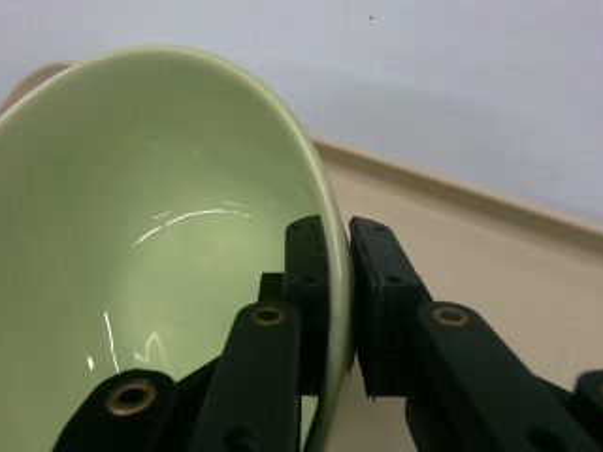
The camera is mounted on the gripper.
Operator: Point to a green bowl.
Robot: (x=119, y=262)
Operator: Which one's further back, the spot at pixel (x=419, y=125) or the spot at pixel (x=200, y=260)? Reply in plain English.
Robot: I think the spot at pixel (x=419, y=125).
